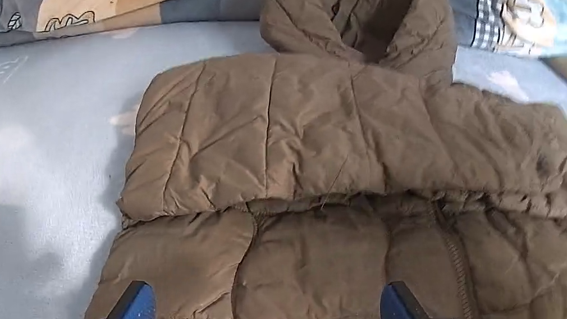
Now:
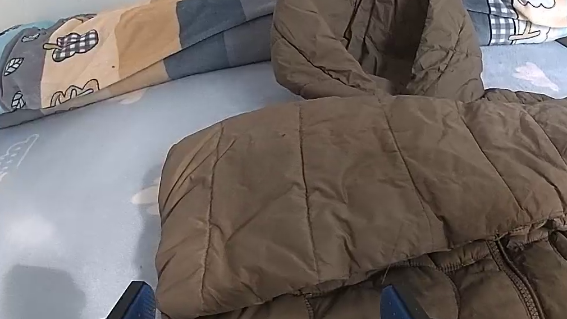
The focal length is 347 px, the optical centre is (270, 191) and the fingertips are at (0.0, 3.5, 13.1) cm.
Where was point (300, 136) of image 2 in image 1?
[272, 80]
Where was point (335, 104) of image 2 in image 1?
[308, 61]
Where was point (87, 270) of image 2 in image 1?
[60, 177]
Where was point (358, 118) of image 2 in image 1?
[326, 75]
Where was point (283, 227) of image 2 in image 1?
[243, 149]
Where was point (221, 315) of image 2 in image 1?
[177, 217]
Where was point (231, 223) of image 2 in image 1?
[199, 142]
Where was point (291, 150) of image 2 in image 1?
[262, 90]
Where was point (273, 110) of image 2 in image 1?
[252, 57]
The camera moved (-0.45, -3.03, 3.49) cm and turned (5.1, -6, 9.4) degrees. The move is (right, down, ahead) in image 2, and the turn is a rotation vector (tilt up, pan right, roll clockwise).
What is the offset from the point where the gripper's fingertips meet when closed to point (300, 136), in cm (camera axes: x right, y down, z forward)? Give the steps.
In image 1: (272, 80)
Lens distortion: too large to triangulate
Depth by eye: about 26.8 cm
Right of the camera = (x - centre x) * depth / focal length = (300 - 270) * 26.8 / 347 = 2.3 cm
Down from the camera = (y - centre y) * depth / focal length = (136 - 191) * 26.8 / 347 = -4.2 cm
From the fingertips = (right, down, depth) - fingertips = (2.3, -4.2, 26.8) - (0.0, 3.5, 13.1) = (2.3, -7.7, 13.7) cm
Between the fingers? no
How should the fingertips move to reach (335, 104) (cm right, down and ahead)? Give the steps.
In image 1: (308, 61)
Lens distortion: too large to triangulate
Depth by eye: about 28.8 cm
Right of the camera: about 5.6 cm
Down from the camera: about -7.5 cm
From the fingertips = (right, down, depth) - fingertips = (5.6, -7.5, 28.8) - (0.0, 3.5, 13.1) = (5.6, -11.0, 15.7) cm
Between the fingers? no
